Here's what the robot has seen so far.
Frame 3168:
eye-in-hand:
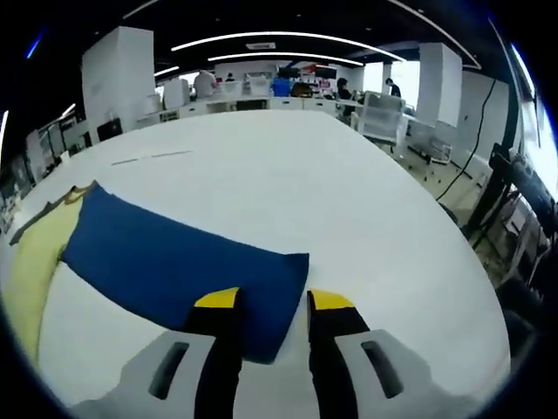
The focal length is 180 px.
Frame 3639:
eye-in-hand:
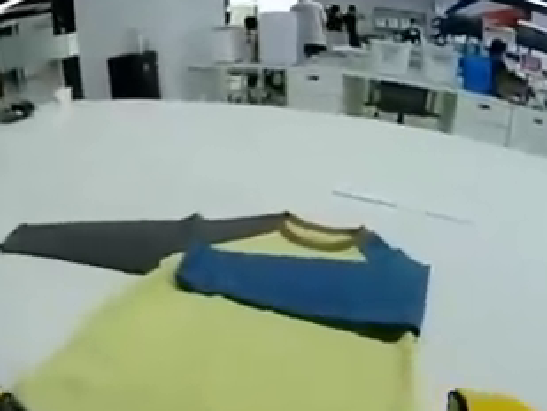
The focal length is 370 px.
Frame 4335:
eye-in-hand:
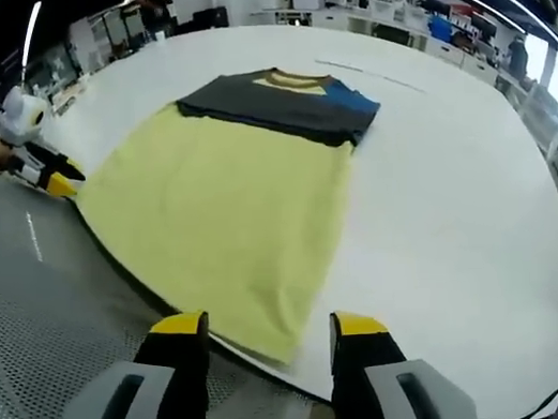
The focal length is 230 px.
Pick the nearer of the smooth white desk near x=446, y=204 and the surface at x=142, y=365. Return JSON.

{"estimate": "surface at x=142, y=365"}

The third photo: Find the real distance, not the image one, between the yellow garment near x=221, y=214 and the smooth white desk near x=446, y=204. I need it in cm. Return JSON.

{"estimate_cm": 24.9}

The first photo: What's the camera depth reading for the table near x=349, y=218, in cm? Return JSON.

{"estimate_cm": 18.2}

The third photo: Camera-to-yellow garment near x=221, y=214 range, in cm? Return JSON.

{"estimate_cm": 21.5}

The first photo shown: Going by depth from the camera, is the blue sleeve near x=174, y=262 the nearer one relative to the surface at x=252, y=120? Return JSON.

{"estimate": true}

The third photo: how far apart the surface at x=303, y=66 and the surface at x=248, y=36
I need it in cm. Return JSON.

{"estimate_cm": 49.5}

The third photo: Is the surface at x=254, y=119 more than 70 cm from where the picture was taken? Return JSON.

{"estimate": false}

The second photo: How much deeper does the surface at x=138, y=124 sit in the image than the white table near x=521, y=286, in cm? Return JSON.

{"estimate_cm": 66.3}

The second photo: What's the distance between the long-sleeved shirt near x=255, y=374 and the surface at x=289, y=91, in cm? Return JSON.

{"estimate_cm": 244.6}

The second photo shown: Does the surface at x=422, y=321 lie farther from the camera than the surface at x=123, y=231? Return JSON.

{"estimate": false}

